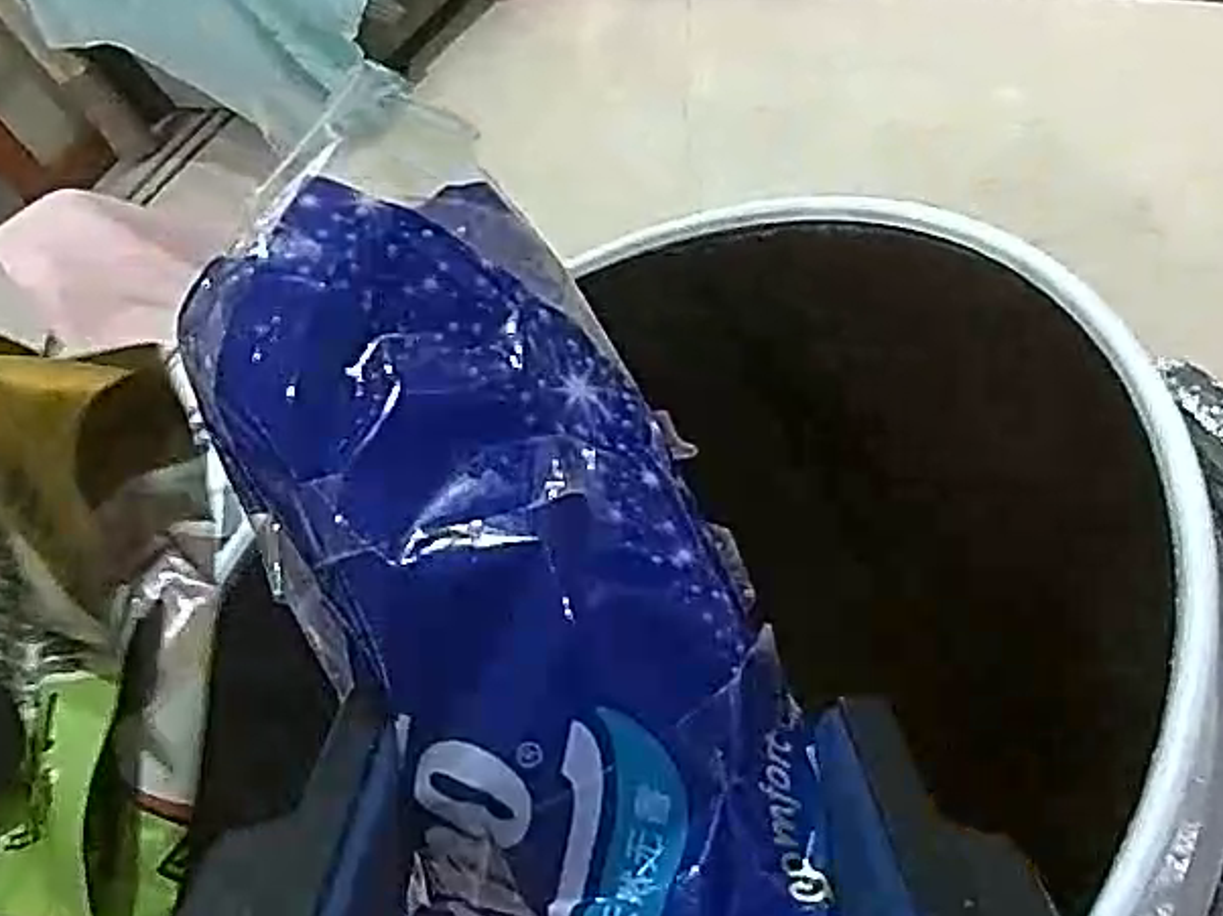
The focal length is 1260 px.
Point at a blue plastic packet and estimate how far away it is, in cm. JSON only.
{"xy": [482, 533], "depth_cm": 11.3}
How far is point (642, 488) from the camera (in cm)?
12.0
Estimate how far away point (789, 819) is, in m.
0.11
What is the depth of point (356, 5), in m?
1.78
